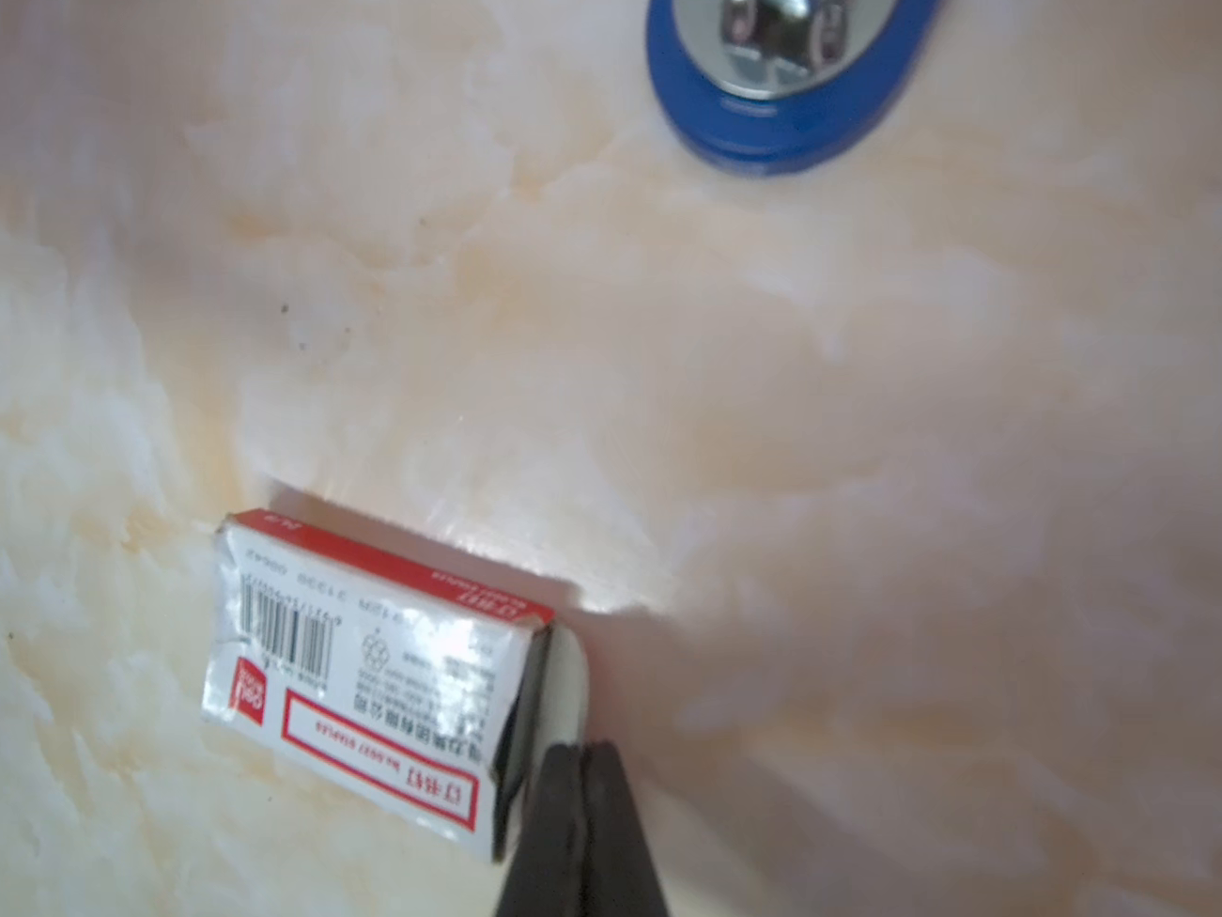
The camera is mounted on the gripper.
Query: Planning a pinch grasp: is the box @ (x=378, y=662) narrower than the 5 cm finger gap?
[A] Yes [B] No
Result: [A]
